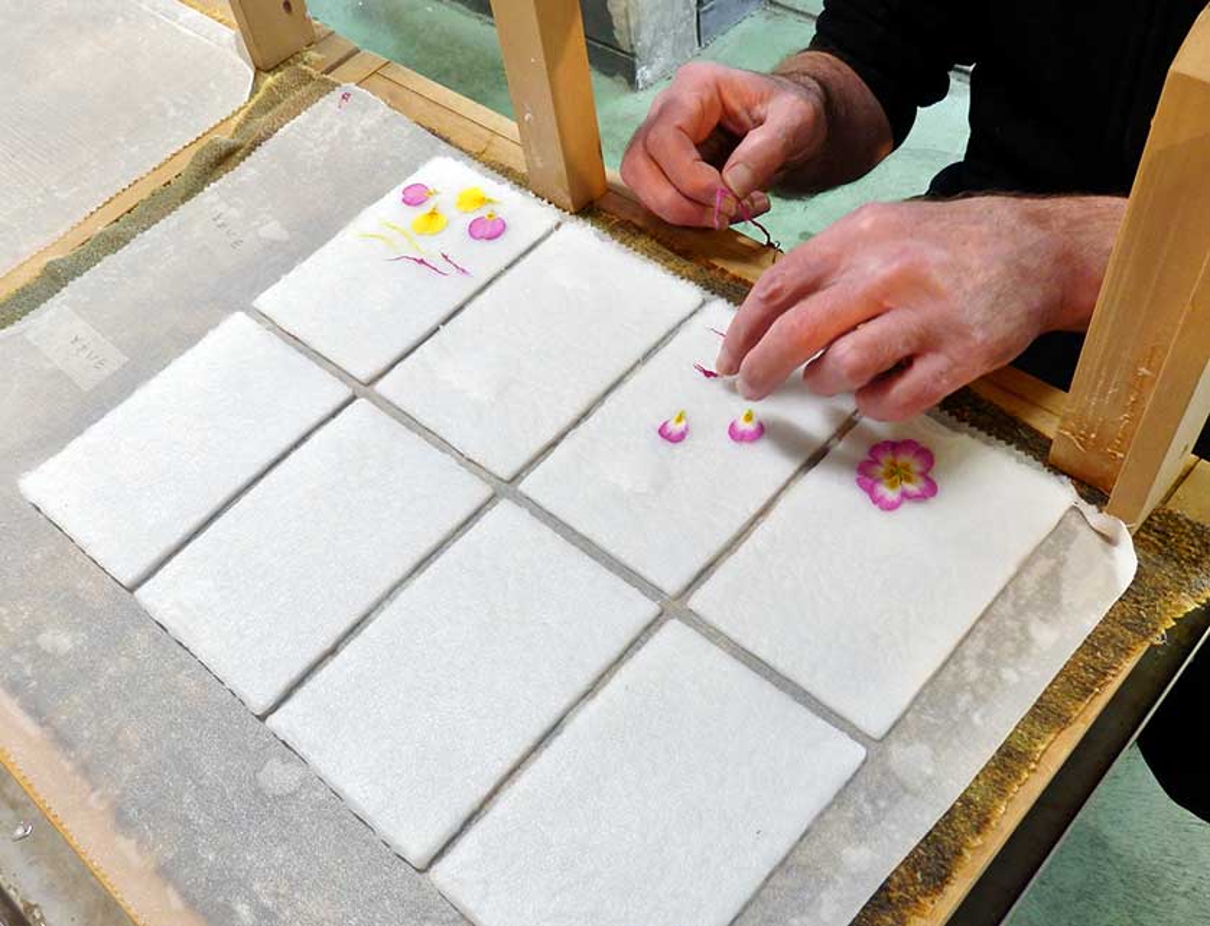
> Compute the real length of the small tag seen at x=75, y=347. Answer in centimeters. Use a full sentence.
From one end to the other, the small tag seen at x=75, y=347 is roughly 5.1 cm.
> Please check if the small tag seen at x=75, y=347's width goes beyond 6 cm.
No
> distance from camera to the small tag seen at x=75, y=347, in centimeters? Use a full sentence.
From where the picture was taken, the small tag seen at x=75, y=347 is about 88.0 cm away.
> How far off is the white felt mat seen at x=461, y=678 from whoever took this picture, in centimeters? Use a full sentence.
The camera sees the white felt mat seen at x=461, y=678 at a depth of 73.5 cm.
